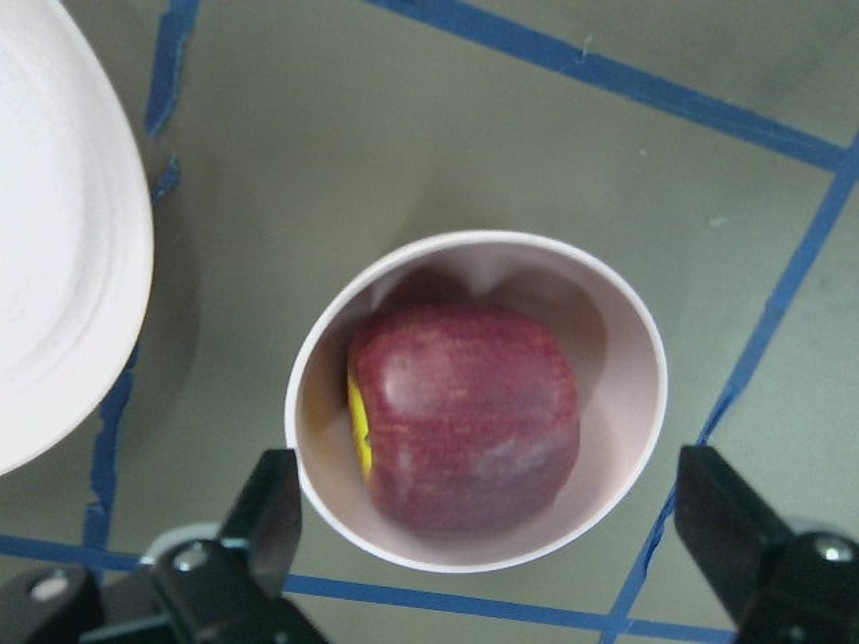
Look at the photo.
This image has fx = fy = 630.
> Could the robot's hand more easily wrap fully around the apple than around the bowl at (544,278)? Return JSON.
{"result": "yes"}
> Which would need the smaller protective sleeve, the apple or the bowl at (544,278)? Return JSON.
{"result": "the apple"}
